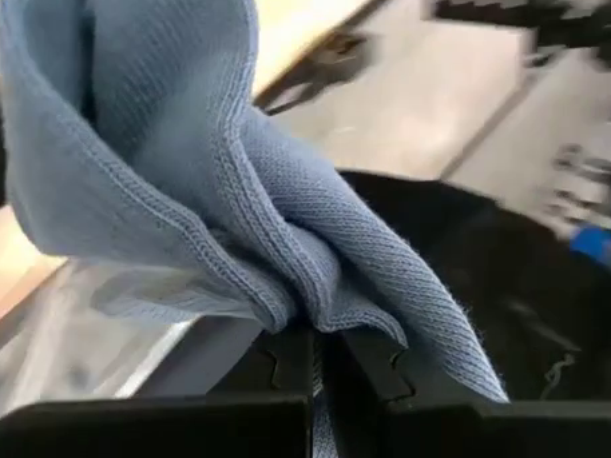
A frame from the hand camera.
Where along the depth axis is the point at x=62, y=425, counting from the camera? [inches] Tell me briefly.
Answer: Roughly 1.3 inches.
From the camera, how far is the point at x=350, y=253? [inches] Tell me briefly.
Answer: Somewhere near 3.6 inches.
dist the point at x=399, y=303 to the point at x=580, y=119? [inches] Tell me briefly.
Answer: About 190.1 inches apart.
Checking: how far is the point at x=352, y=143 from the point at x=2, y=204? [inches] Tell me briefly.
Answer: Best guess: 70.3 inches.
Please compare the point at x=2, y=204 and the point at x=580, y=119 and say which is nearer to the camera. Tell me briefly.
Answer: Should be the point at x=2, y=204.
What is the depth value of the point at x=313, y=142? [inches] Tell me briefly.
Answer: Around 70.8 inches.
